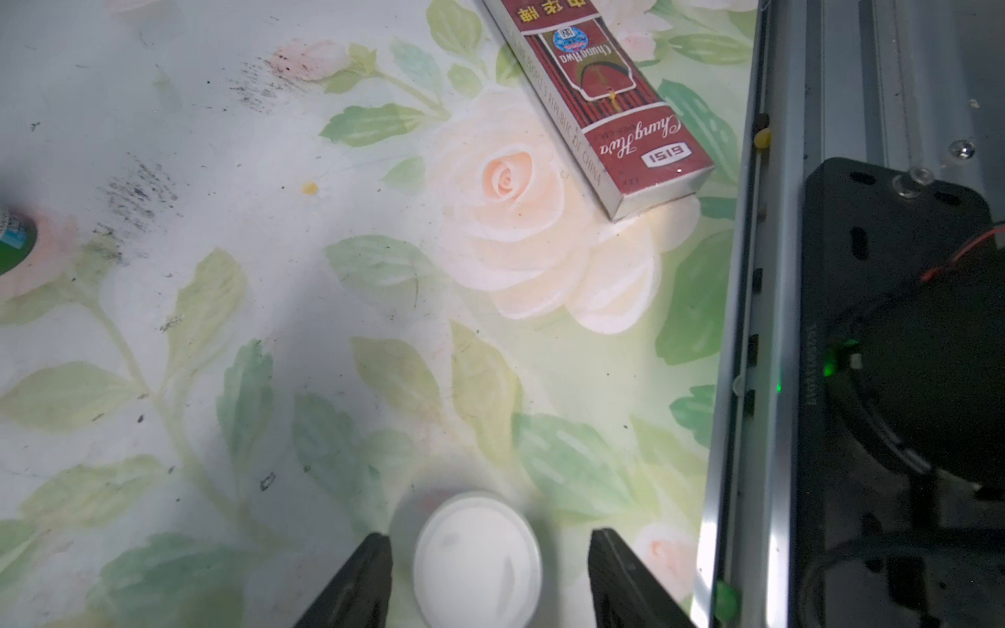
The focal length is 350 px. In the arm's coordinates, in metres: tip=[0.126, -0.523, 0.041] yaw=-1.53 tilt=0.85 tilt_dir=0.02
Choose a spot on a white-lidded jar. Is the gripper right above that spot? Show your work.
White-lidded jar: pixel (478, 560)
Spot straight below the gripper: (491, 535)
Gap right in the picture ≈ -0.003 m
Gap up in the picture ≈ -0.005 m
Picture right, in the arm's axes = (cos(yaw), sin(yaw)) = (cos(-1.53), sin(-1.53)) = (0.041, -0.999)
Picture up, in the arm's axes = (-sin(yaw), cos(yaw)) = (0.999, 0.041)
Move = gap right × picture right + gap up × picture up = -0.003 × (0.041, -0.999) + (-0.005) × (0.999, 0.041) = (-0.005, 0.003) m
Goal = tip + move = (0.126, -0.523) + (-0.005, 0.003) = (0.121, -0.520) m
Length of the move = √((-0.005)² + 0.003²) = 0.006 m
Lined up (within 0.02 m)? 0.006 < 0.02, so yes
